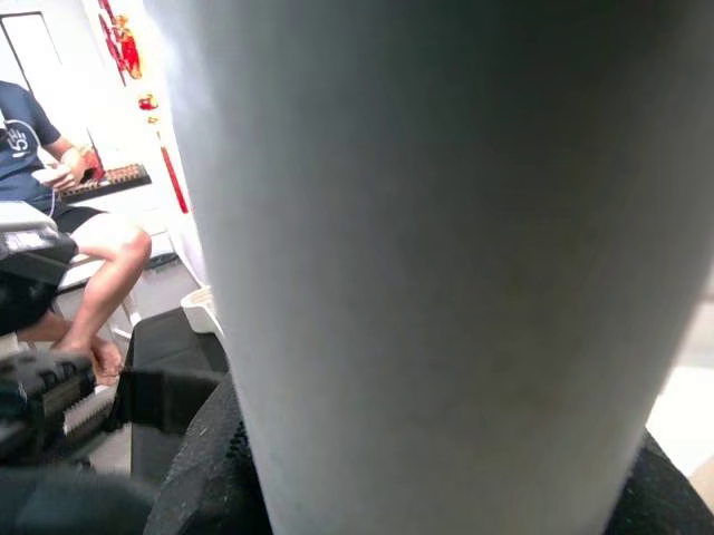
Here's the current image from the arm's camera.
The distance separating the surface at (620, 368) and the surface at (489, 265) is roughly 23 mm.
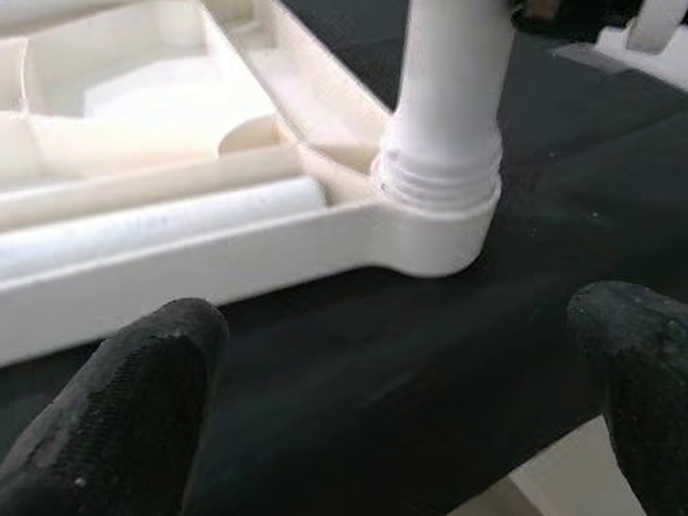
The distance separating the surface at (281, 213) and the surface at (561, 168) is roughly 171 mm.
